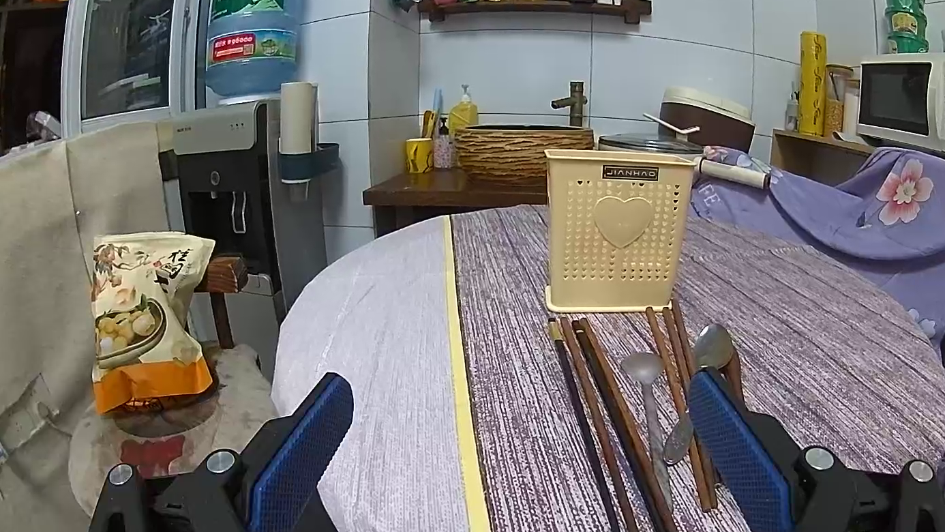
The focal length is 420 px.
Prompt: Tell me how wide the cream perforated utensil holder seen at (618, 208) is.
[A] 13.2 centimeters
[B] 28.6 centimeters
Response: [A] 13.2 centimeters

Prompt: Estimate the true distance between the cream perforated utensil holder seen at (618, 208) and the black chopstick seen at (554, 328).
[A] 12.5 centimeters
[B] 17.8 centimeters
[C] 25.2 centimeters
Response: [A] 12.5 centimeters

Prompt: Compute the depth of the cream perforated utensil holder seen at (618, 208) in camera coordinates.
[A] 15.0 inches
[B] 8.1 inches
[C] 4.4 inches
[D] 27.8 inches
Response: [A] 15.0 inches

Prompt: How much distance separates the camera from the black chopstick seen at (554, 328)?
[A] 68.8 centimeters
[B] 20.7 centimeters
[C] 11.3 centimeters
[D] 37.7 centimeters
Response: [D] 37.7 centimeters

